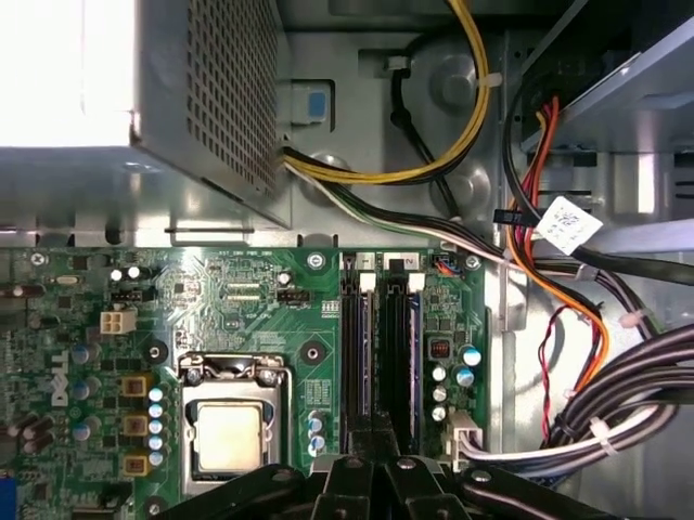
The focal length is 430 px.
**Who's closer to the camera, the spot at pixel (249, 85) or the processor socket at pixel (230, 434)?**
Looks like the spot at pixel (249, 85).

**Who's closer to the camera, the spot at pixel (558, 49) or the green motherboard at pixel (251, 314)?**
Looks like the spot at pixel (558, 49).

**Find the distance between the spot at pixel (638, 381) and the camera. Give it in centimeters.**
Approximately 13.6 cm.

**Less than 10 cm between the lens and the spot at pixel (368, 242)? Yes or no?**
no

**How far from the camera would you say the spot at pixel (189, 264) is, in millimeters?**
Somewhere near 202 mm.

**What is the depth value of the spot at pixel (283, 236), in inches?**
Its depth is about 8.2 in.

